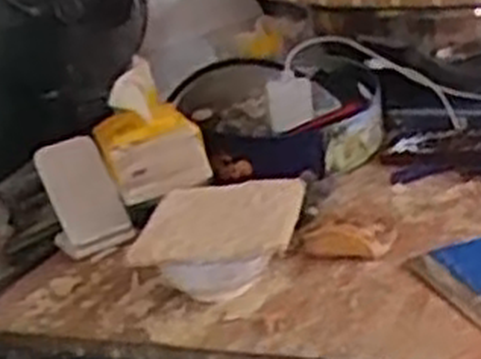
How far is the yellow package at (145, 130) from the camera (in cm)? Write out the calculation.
Opposite edges: (136, 55), (199, 185)
Actual size: about 16.1 cm
Size in the image = sqrt((199 - 136)^2 + (185 - 55)^2) = 144 px
Focal length: about 940 px
Distance = focal length * actual size / size in the image = 940 * 16.1 / 144 = 105.1 cm
